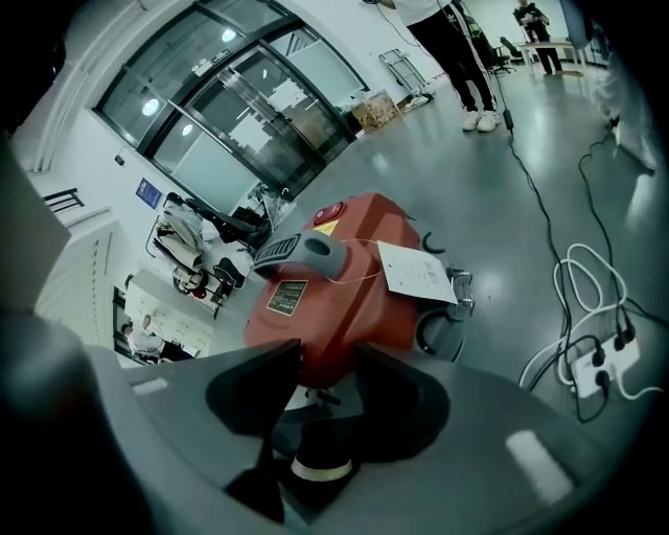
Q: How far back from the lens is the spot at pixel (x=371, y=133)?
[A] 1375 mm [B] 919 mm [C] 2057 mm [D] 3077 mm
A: C
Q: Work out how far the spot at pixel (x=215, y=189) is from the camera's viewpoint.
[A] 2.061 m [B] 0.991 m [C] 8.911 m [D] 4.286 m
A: A
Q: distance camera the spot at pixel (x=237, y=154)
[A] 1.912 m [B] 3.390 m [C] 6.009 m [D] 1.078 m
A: A
